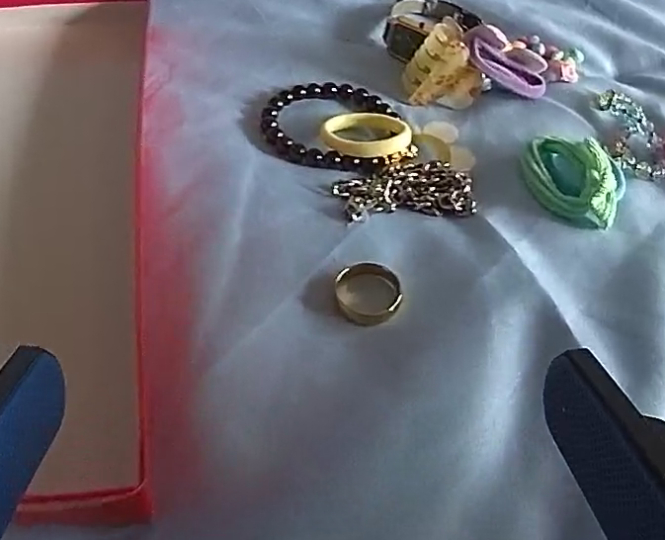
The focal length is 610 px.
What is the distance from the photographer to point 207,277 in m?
0.21

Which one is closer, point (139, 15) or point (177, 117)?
point (177, 117)

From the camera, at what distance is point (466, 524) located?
154 millimetres

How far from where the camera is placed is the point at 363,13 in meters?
0.34

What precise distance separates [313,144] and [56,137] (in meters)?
0.12

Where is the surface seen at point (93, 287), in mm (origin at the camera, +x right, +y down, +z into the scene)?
(-83, 8, 202)

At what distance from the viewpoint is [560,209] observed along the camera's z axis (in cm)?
23.8

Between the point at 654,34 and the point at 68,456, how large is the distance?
0.41 m

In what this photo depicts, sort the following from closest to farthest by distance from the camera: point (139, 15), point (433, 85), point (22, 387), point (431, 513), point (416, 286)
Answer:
point (22, 387), point (431, 513), point (416, 286), point (433, 85), point (139, 15)

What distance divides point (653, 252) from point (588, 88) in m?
0.13

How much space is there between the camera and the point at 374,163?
0.26 meters

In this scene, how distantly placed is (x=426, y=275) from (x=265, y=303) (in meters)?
0.06

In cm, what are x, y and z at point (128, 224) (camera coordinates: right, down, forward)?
(-7.7, -1.6, 22.1)

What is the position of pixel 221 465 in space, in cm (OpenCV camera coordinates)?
(-3.0, 5.6, 16.4)

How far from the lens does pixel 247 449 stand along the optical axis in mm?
168

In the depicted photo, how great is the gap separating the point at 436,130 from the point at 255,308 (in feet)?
0.44

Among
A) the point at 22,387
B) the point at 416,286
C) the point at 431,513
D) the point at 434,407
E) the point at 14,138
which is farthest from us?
the point at 14,138

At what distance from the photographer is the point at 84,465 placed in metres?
0.16

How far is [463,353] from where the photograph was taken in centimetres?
18.8

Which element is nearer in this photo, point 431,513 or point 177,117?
point 431,513

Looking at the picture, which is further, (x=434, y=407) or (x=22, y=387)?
(x=434, y=407)

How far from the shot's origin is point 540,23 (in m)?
0.34

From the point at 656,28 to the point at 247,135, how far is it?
29.6 centimetres
